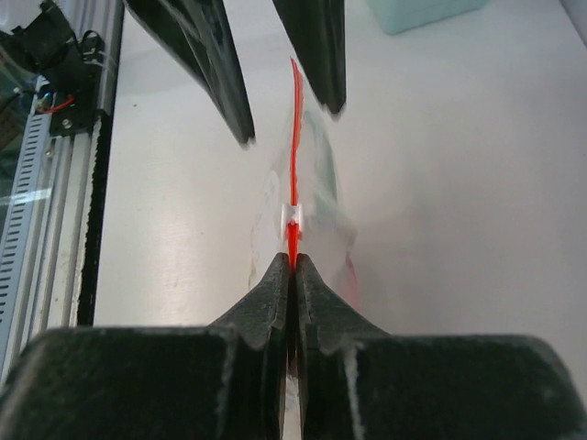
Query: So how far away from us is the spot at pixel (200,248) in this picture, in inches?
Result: Close to 18.0in.
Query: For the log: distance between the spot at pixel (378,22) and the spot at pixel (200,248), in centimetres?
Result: roughly 43.5cm
